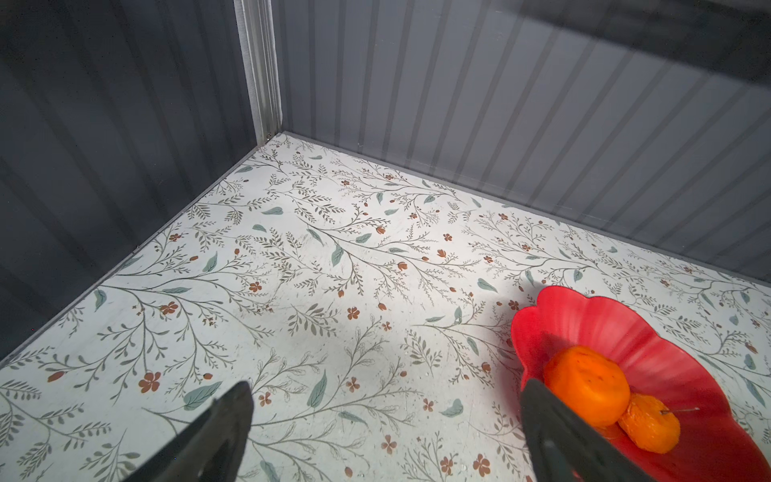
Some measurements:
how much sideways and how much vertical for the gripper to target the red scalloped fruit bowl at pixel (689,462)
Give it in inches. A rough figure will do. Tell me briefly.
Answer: 13in to the right and 9in down should do it.
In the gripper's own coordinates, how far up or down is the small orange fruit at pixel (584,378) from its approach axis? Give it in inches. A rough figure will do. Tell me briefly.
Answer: Shift 6in down.
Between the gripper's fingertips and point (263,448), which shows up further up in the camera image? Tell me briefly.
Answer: The gripper's fingertips are further up in the camera image.
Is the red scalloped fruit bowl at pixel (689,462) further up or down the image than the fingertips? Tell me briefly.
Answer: The red scalloped fruit bowl at pixel (689,462) is further down in the image.
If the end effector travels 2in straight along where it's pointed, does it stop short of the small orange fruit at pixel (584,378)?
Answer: yes
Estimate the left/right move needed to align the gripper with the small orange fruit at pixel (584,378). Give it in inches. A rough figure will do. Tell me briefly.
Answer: 8in to the right, more or less.
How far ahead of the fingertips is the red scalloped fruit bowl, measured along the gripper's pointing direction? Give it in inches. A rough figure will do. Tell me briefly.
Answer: 4in in the pointing direction.
